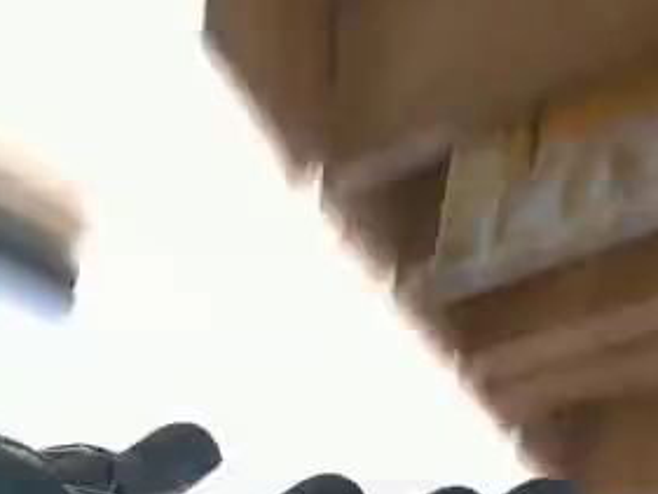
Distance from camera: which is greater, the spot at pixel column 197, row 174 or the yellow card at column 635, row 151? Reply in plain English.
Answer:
Of the spot at pixel column 197, row 174 and the yellow card at column 635, row 151, the one with the larger depth is the spot at pixel column 197, row 174.
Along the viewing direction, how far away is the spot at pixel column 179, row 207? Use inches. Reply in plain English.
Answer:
Looking through the camera, the spot at pixel column 179, row 207 is about 13.0 inches away.
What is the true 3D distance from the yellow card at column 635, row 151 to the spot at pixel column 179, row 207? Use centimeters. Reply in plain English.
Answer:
Going straight from the yellow card at column 635, row 151 to the spot at pixel column 179, row 207 covers 21.1 centimeters.
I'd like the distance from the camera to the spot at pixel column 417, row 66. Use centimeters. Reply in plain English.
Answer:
Along the camera's viewing axis, the spot at pixel column 417, row 66 is 18.1 centimeters out.
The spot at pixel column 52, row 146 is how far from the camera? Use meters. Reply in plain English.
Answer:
The spot at pixel column 52, row 146 lies at roughly 0.301 meters from the camera.
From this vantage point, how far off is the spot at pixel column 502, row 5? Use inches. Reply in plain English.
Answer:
Relative to the camera, the spot at pixel column 502, row 5 sits at a depth of 6.9 inches.
